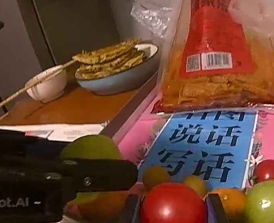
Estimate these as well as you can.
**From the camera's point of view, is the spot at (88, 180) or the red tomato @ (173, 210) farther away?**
That would be the spot at (88, 180).

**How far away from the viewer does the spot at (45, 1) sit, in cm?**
I'd estimate 95.8 cm.

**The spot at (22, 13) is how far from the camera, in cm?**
It's about 86.8 cm away.

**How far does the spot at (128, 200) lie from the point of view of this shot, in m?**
Somewhere near 0.113 m.

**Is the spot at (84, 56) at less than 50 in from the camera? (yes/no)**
Yes

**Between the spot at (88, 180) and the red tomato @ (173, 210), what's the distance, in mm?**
Just about 48 mm.

